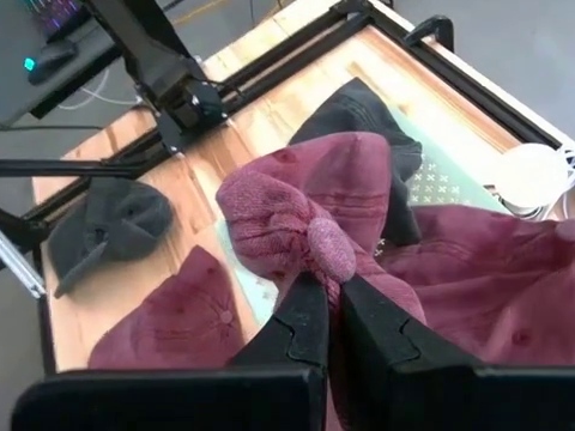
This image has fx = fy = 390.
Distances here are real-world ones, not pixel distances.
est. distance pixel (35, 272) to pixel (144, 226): 23 cm
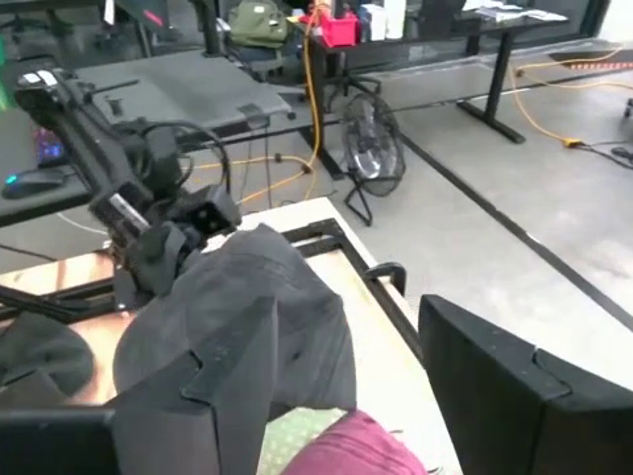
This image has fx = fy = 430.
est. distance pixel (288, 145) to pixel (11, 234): 170 cm
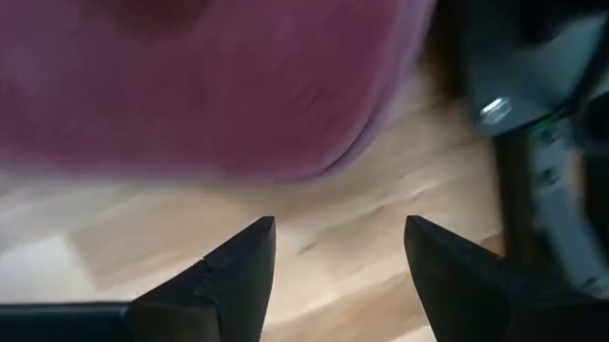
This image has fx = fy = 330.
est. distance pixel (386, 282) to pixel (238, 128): 11 cm
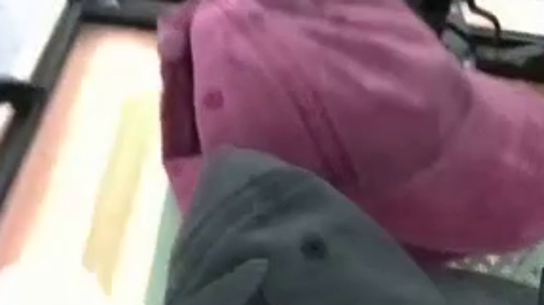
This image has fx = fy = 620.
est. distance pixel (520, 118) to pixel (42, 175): 39 cm
